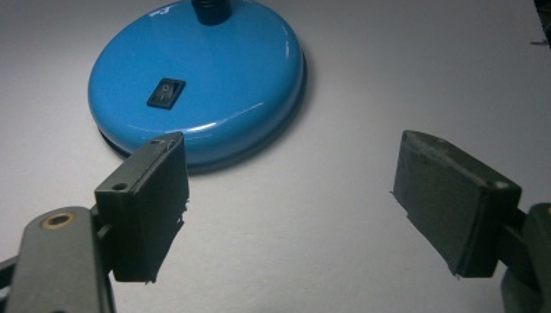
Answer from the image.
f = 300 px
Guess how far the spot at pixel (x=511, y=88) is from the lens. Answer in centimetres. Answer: It's roughly 18.9 centimetres from the lens.
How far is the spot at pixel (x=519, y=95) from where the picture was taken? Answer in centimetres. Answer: Approximately 18.6 centimetres.
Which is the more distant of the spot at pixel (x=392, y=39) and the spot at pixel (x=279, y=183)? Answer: The spot at pixel (x=392, y=39) sits farther back.
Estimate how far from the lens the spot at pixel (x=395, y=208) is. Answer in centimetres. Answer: Close to 15.3 centimetres.
